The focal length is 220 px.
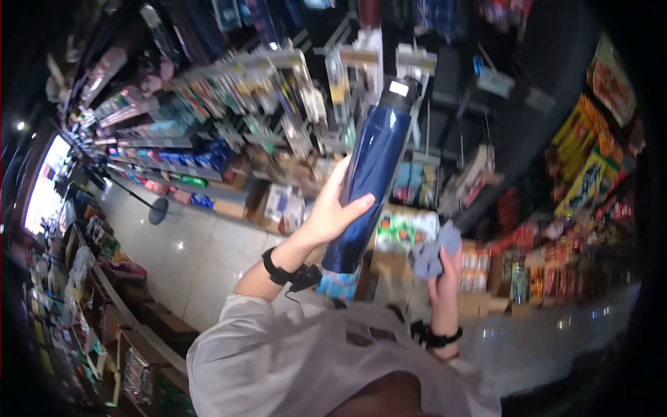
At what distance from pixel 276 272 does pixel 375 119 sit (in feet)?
0.92

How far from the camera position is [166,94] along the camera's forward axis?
64.6cm

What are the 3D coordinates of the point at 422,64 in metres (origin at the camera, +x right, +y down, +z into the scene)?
(0.224, -0.315, 0.384)

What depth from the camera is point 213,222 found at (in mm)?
1664

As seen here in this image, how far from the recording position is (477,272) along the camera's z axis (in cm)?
104.7

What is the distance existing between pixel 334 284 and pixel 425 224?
106.7 cm

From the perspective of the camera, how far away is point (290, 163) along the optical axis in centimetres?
102.4

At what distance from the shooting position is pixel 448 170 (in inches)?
32.63

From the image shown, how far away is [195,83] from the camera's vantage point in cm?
57.5

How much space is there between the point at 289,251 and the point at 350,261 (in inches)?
3.98

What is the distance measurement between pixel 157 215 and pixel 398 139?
2.65m

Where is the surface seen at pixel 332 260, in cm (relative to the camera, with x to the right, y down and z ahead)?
(1.3, 10.1, 35.2)

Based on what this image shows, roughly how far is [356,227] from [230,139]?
86.6cm

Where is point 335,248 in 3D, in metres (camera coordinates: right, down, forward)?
(0.016, 0.077, 0.339)

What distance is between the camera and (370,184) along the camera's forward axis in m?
0.28

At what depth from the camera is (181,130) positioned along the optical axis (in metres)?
0.73

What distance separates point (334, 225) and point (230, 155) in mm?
953

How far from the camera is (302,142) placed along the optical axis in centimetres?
83.4
